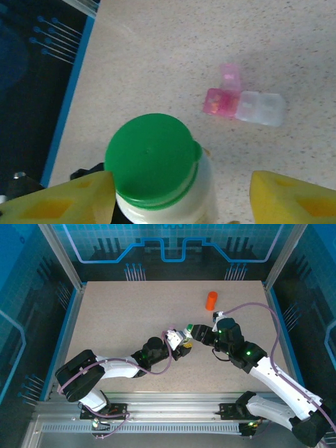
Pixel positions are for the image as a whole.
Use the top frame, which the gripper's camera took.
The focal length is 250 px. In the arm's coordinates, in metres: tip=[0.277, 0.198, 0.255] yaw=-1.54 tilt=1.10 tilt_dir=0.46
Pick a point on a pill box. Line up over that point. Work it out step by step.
Pill box: pixel (245, 105)
Where the gripper would land: (183, 184)
Gap right in the image: about -0.065 m, ignoring height (the point only appears right of the landing spot because of the viewpoint)
Gap up in the image: about 0.126 m
Image right, in the arm's axes = (cos(yaw), sin(yaw)) = (cos(-1.54), sin(-1.54)) = (0.031, -1.000)
Image up, in the arm's axes = (-sin(yaw), cos(yaw)) = (1.000, 0.031)
Move = gap right * image right + gap up * image up = -0.065 * (0.031, -1.000) + 0.126 * (1.000, 0.031) = (0.124, 0.069) m
New position = tip + move = (0.277, 0.198) + (0.124, 0.069) = (0.401, 0.267) m
Length of the move = sqrt(0.124^2 + 0.069^2) = 0.142 m
Lined up before the move (within 0.02 m)? 0.142 >= 0.02, so no
